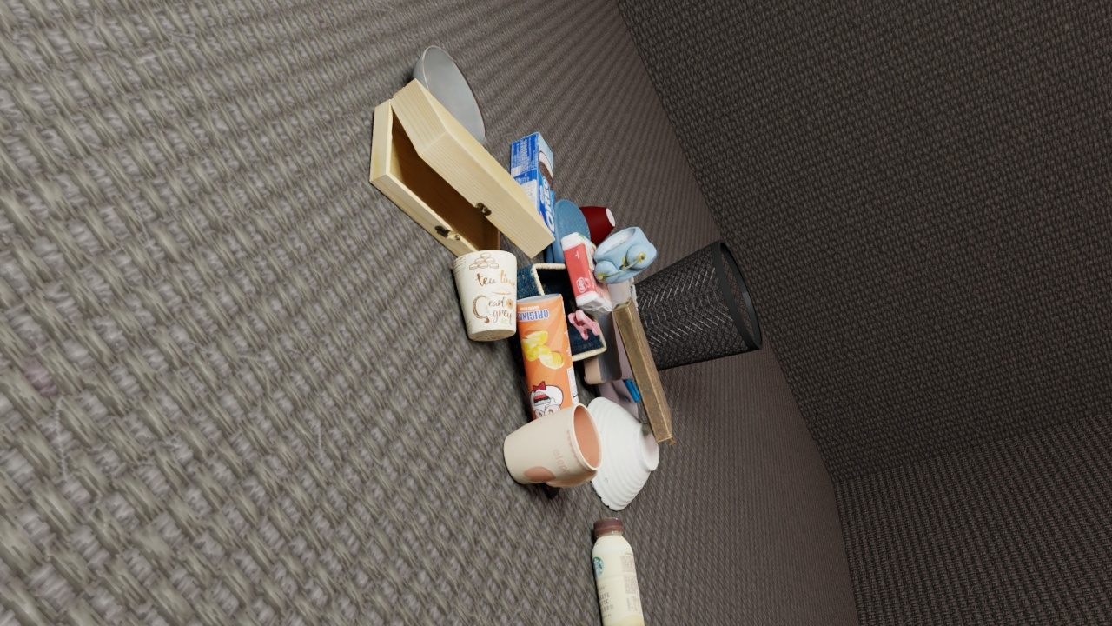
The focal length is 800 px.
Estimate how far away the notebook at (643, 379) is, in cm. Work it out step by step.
Edges: (622, 303), (667, 441)
Actual size ~ 22.0 cm
Size in pixels = sqrt((667 - 622)**2 + (441 - 303)**2) = 145 px
Depth = focal length * actual size / size in pixels = 800 * 22.0 / 145 = 121.4 cm
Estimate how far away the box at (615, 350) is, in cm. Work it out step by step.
Edges: (611, 284), (607, 382)
Actual size ~ 16.1 cm
Size in pixels = sqrt((611 - 607)**2 + (382 - 284)**2) = 98 px
Depth = focal length * actual size / size in pixels = 800 * 16.1 / 98 = 131.4 cm
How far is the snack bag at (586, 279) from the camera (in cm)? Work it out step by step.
Edges: (572, 233), (598, 315)
Actual size ~ 13.0 cm
Size in pixels = sqrt((598 - 572)**2 + (315 - 233)**2) = 86 px
Depth = focal length * actual size / size in pixels = 800 * 13.0 / 86 = 120.9 cm
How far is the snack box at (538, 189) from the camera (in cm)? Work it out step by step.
Edges: (536, 132), (553, 235)
Actual size ~ 17.2 cm
Size in pixels = sqrt((553 - 536)**2 + (235 - 132)**2) = 104 px
Depth = focal length * actual size / size in pixels = 800 * 17.2 / 104 = 132.3 cm
